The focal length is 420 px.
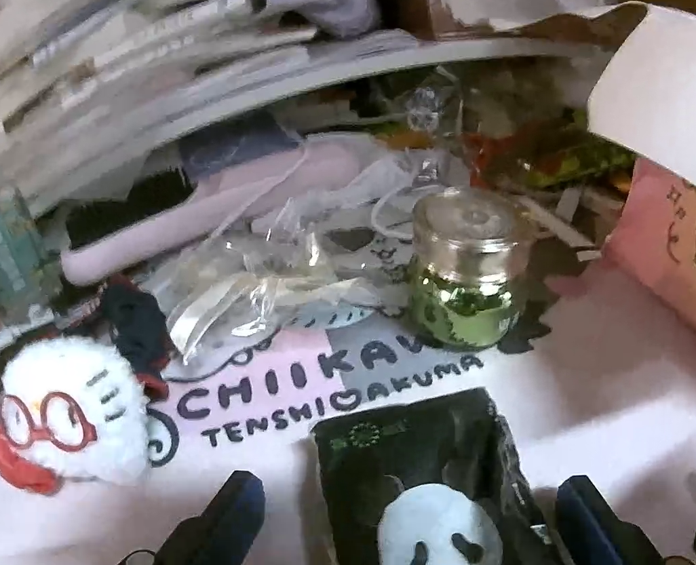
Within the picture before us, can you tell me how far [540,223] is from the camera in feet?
0.687

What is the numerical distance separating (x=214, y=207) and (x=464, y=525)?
20.6 centimetres

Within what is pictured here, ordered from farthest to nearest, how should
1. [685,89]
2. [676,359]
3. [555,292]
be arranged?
[555,292] > [676,359] > [685,89]

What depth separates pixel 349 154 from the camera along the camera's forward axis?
10.26 inches

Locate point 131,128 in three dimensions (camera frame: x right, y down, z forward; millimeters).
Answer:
(-140, -105, 231)

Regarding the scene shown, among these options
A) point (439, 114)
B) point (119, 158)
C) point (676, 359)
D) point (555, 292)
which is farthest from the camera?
point (439, 114)

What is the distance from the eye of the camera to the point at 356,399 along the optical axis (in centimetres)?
14.1

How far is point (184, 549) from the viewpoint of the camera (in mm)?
70

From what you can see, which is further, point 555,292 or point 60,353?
point 555,292

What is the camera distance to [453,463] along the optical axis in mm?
96

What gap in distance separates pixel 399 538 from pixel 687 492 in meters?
0.102

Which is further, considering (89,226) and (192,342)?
(89,226)

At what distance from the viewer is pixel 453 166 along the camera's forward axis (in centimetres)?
26.9

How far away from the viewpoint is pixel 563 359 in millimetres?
144

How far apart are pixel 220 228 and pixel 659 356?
0.756 ft

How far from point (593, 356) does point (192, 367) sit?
0.163 metres

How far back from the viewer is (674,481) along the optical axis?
9.6 cm

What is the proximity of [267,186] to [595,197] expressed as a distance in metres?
0.209

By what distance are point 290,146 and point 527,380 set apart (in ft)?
0.681

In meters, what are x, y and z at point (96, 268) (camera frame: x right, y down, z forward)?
(-0.145, -0.015, 0.210)

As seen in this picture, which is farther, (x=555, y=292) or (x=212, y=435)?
(x=555, y=292)

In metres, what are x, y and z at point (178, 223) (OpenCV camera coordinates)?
(-0.096, -0.037, 0.224)

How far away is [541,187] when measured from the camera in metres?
0.257
